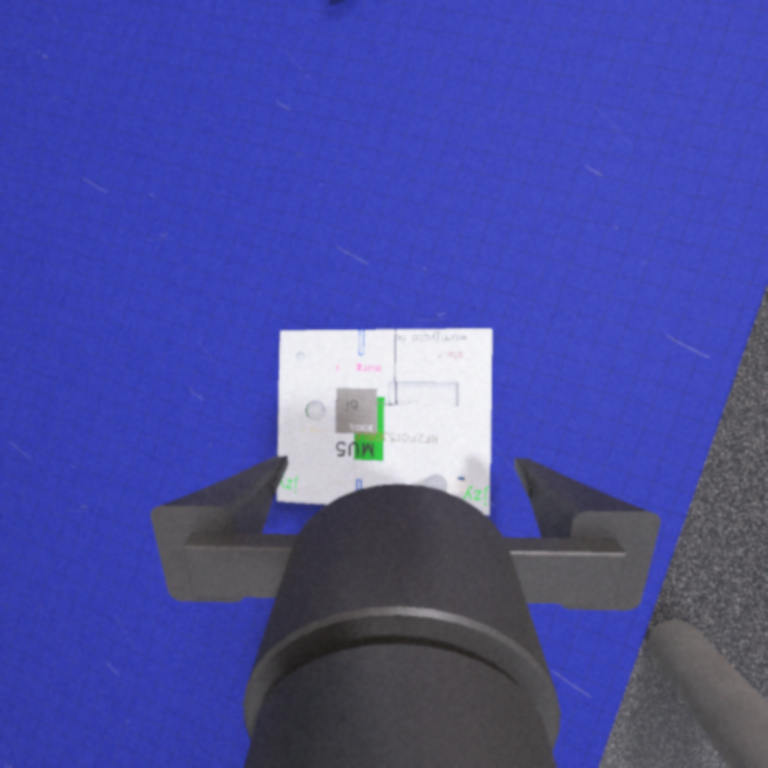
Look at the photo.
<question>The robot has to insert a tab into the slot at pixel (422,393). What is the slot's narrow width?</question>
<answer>approximately 1.3 cm</answer>
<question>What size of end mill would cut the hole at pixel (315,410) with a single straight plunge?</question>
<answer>approximately 1.1 cm</answer>
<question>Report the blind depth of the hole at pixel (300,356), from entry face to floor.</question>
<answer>approximately 0.3 cm</answer>
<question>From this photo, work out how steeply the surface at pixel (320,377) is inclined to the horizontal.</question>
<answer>approximately 0 degrees</answer>
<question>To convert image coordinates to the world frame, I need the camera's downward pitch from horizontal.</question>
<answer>approximately 79 degrees</answer>
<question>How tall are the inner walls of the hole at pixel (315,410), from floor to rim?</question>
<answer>approximately 0.4 cm</answer>
